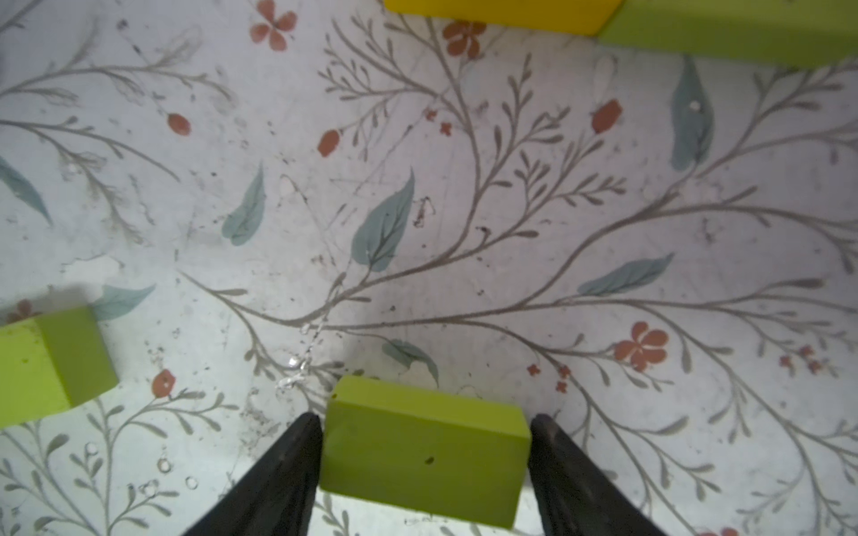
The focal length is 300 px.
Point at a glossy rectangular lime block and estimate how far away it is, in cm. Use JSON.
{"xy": [740, 38], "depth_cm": 7.5}
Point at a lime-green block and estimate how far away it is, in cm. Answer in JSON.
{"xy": [421, 449], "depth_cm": 8.0}
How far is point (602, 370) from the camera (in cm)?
9.7
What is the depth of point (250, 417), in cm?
10.9
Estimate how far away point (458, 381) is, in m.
0.101
